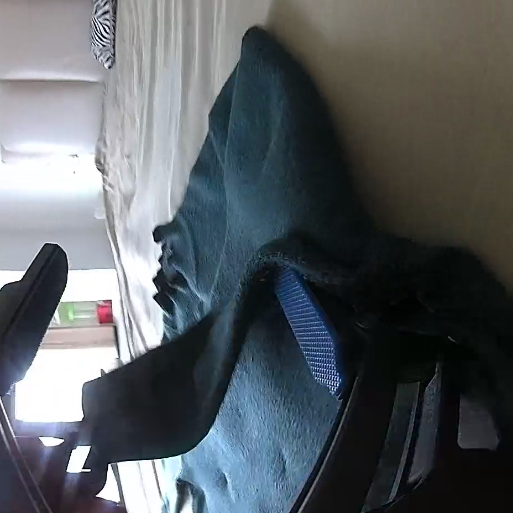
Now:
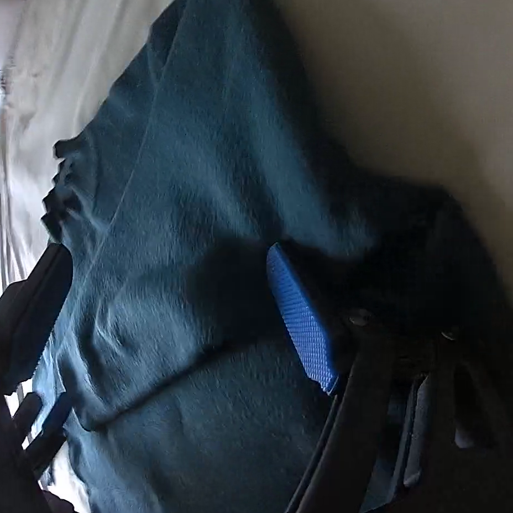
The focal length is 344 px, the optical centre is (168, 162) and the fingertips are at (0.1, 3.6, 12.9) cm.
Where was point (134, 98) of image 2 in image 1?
[210, 183]
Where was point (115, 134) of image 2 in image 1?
[203, 216]
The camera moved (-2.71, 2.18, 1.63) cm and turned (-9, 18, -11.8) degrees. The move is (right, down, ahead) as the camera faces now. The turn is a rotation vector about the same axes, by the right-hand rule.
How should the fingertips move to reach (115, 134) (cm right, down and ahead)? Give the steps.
Match in image 1: (203, 216)
Lens distortion: small
Corrected for the turn = (203, 216) rotated by (9, -18, 11.8) degrees = (88, 157)
Parallax in x = 88 − 115 = -27 px
Pixels from centre = 88 − 168 = -80 px
Depth = (focal length × move right − pixels from centre × move ahead) / parallax = (344 × (-2.71) − (-80) × 1.63) / (-27) = (-932.24 − (-130.4)) / (-27) = -801.84 / (-27) = 29.7 cm
Right of the camera = (x − centre x) × depth / focal length = (115 − 168) × 29.7 / 344 = -4.6 cm
Down from the camera = (y − centre y) × depth / focal length = (134 − 162) × 29.7 / 344 = -2.4 cm
Offset = (right, down, depth) − fingertips = (-4.6, -2.4, 29.7) − (0.1, 3.6, 12.9) = (-4.7, -6.0, 16.8) cm
Would closing now pinch that exact spot? no
